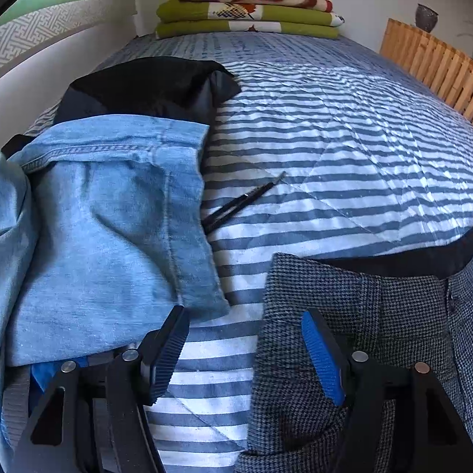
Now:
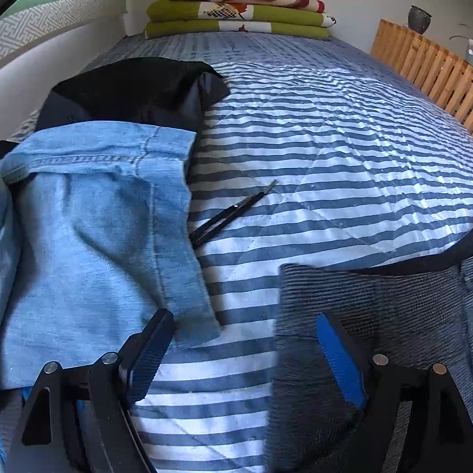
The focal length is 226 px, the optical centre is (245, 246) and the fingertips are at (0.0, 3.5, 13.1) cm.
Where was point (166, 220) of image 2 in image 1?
[180, 206]
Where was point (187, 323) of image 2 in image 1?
[196, 301]
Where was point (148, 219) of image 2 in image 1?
[162, 205]
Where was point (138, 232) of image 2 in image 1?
[152, 216]
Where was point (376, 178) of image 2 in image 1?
[383, 171]
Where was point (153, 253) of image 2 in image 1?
[166, 235]
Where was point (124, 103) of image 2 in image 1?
[138, 99]
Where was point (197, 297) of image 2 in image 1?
[207, 277]
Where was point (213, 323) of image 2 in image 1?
[222, 302]
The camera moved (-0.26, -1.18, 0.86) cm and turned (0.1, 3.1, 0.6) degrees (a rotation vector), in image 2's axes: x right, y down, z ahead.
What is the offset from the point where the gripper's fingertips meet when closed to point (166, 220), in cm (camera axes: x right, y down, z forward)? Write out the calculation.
Match in image 1: (180, 206)
Lens distortion: small
With the camera's turn undone = (180, 206) rotated by (-0.1, -3.1, -0.6) degrees = (166, 206)
Parallax in y = 206 - 220 = -14 px
Pixels from centre = 206 - 246 = -40 px
Depth = (focal length * move down - pixels from centre * move ahead) / parallax = (226 * (-1.18) - (-40) * 0.86) / (-14) = (-266.68 - (-34.4)) / (-14) = -232.28 / (-14) = 16.6 cm
Right of the camera: about -6.1 cm
Down from the camera: about -2.0 cm
Offset = (right, down, depth) - fingertips = (-6.1, -2.0, 16.6) - (0.0, 3.5, 13.1) = (-6.1, -5.5, 3.5) cm
Is that point where the fingertips would close? no
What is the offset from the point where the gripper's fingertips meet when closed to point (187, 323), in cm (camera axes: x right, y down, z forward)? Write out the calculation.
Match in image 1: (196, 301)
Lens distortion: too large to triangulate
Depth by eye: about 13.7 cm
Right of the camera: about -3.8 cm
Down from the camera: about 5.0 cm
Offset = (right, down, depth) - fingertips = (-3.8, 5.0, 13.7) - (0.0, 3.5, 13.1) = (-3.8, 1.5, 0.6) cm
Is that point where the fingertips would close? maybe
